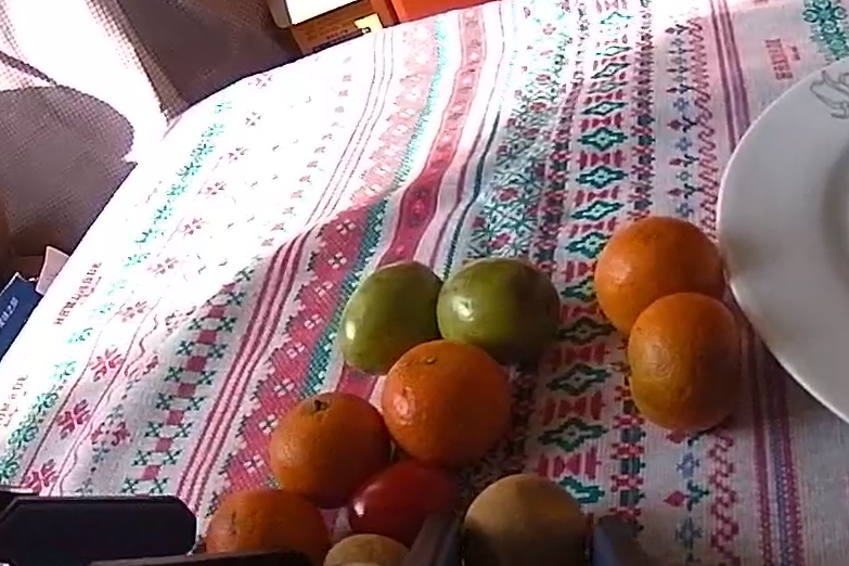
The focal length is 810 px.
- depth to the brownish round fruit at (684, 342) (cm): 17.4
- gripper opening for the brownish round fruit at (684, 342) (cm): 2.5
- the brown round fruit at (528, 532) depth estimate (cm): 13.9
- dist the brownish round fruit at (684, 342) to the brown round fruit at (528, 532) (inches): 2.3
